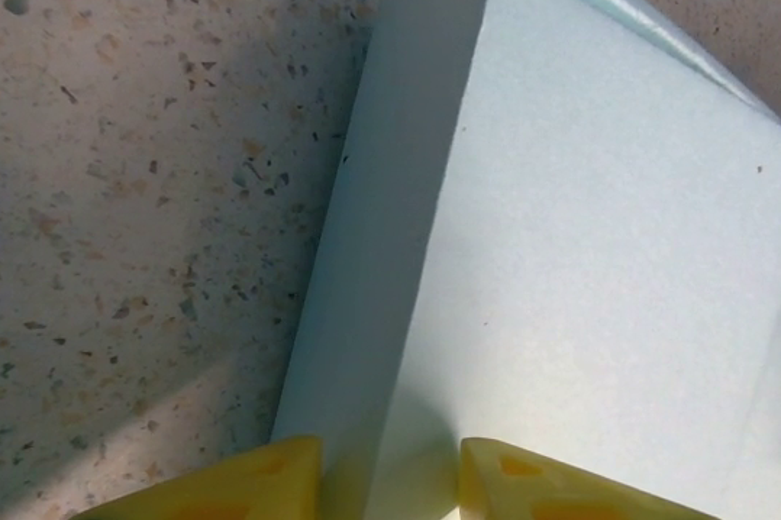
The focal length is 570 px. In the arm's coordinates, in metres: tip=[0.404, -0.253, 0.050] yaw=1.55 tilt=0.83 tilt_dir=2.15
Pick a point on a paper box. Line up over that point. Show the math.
Paper box: pixel (573, 245)
Spot straight below the gripper: (391, 465)
Gap right in the image ~ 0.033 m
Gap up in the image ~ 0.037 m
Image right, in the arm's axes = (cos(yaw), sin(yaw)) = (cos(1.55), sin(1.55)) = (0.021, 1.000)
Image up, in the arm's axes = (-sin(yaw), cos(yaw)) = (-1.000, 0.021)
Move = gap right * image right + gap up * image up = 0.033 * (0.021, 1.000) + 0.037 * (-1.000, 0.021) = (-0.036, 0.034) m
Target = tip + move = (0.404, -0.253) + (-0.036, 0.034) = (0.368, -0.219) m
Distance to move = sqrt((-0.036)**2 + 0.034**2) = 0.050 m
Lined up before the move (within 0.02 m)? 0.050 >= 0.02, so no
